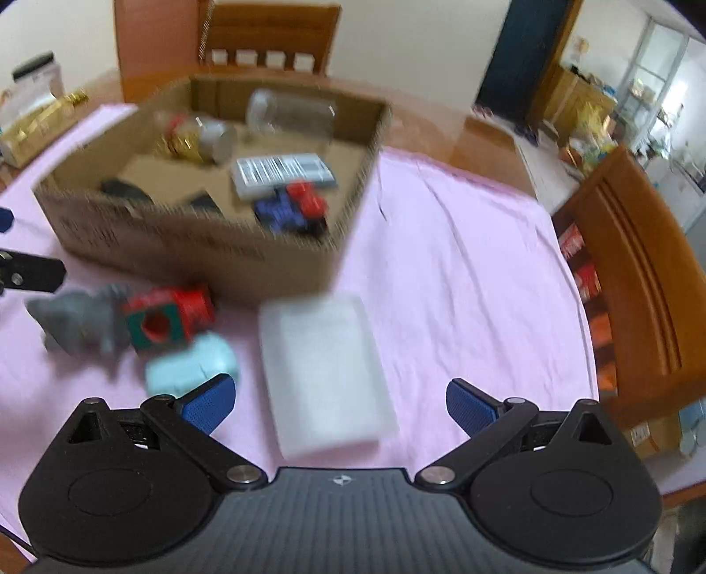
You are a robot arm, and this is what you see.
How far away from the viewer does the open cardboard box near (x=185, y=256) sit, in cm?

~18.3 cm.

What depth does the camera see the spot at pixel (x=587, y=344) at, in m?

~0.245 m.

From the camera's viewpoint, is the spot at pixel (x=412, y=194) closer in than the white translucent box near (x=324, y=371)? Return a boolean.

False

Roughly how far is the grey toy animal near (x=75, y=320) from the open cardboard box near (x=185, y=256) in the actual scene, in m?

~0.084 m.

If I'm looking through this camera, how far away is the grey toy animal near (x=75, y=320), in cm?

~15.1 cm.

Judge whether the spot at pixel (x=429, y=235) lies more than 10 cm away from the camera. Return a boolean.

True

